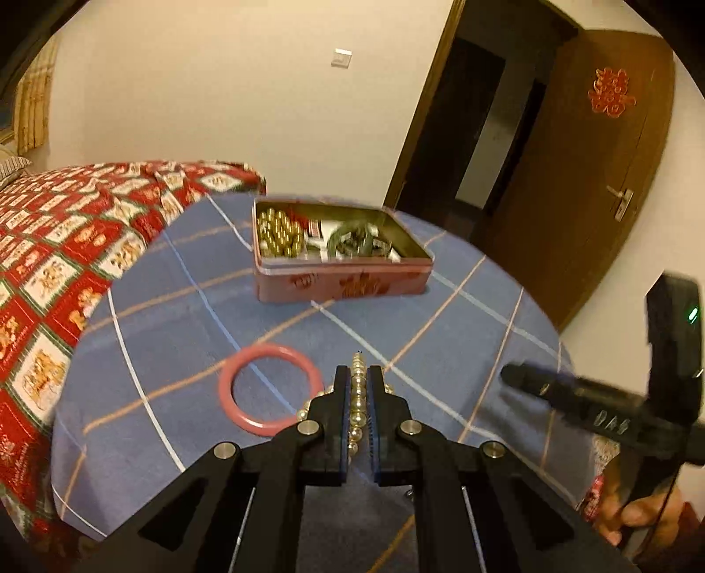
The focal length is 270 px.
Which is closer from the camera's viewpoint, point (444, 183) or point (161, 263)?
point (161, 263)

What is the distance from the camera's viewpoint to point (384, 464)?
0.214ft

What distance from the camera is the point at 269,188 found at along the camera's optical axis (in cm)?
141.8

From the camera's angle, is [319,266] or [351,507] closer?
[351,507]

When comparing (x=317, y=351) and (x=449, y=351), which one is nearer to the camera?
(x=317, y=351)

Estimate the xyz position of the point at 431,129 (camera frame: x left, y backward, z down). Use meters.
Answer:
(-0.844, -2.464, -1.926)

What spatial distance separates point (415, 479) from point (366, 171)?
1520 mm

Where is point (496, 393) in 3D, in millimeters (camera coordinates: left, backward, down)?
(-141, -234, 89)

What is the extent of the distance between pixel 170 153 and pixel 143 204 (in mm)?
1417

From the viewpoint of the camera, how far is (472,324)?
1.020 ft

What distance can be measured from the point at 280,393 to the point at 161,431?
0.09m

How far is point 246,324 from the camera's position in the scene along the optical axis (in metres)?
0.23

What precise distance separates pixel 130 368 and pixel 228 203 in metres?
0.30

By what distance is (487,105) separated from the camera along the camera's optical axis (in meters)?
2.19

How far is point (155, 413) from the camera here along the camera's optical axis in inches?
5.35

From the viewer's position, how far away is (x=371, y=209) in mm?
393

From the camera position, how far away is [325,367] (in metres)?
0.22

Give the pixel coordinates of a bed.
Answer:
(66, 247)
